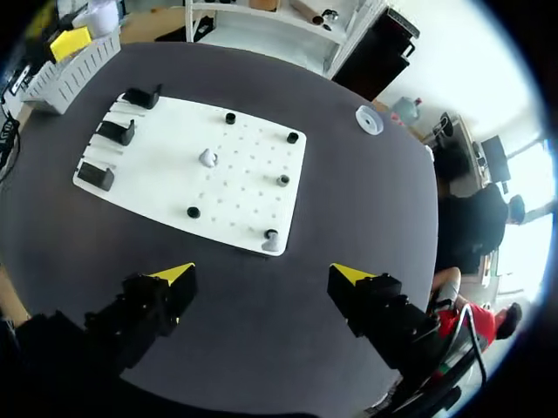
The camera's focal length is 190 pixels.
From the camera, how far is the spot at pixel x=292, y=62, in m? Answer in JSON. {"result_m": 1.134}
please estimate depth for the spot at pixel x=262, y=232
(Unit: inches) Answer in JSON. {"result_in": 7.5}
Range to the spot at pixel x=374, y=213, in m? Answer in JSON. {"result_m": 0.240}
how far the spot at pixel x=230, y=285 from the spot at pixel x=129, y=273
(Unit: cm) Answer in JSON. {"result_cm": 11.6}
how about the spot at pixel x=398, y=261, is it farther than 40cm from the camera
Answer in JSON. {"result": false}
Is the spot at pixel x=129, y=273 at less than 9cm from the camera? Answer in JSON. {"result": false}
